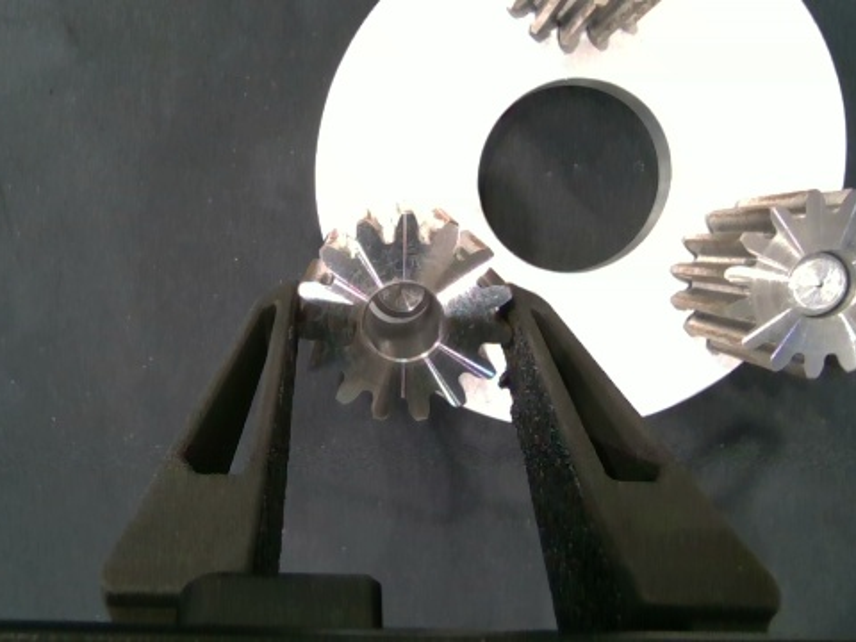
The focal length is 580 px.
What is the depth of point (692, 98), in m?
0.148
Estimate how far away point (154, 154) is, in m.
0.166
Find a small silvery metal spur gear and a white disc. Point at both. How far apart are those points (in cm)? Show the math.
Small silvery metal spur gear: at (403, 302), depth: about 11.4 cm
White disc: at (724, 77), depth: about 14.7 cm
Gap in the image plane: about 10.4 cm
Depth gap = 14.7 - 11.4 = 3.3 cm
Distance = sqrt(gap in the image plane^2 + depth gap^2) = sqrt(10.4^2 + 3.3^2) = 10.9 cm
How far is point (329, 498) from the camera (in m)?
0.179
